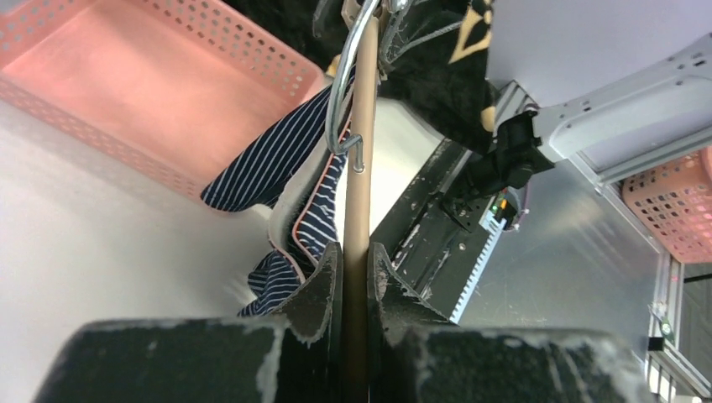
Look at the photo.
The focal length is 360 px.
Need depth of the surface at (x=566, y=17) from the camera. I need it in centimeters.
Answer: Estimated at 65.9 centimeters.
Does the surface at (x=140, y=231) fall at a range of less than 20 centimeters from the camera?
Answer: no
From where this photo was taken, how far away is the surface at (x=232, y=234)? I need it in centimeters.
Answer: Approximately 41.6 centimeters.
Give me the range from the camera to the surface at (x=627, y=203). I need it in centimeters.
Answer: Close to 80.3 centimeters.
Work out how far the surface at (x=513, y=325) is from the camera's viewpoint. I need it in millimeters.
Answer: The surface at (x=513, y=325) sits about 554 millimeters away.
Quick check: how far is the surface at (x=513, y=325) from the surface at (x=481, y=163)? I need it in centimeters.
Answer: Approximately 25.5 centimeters.
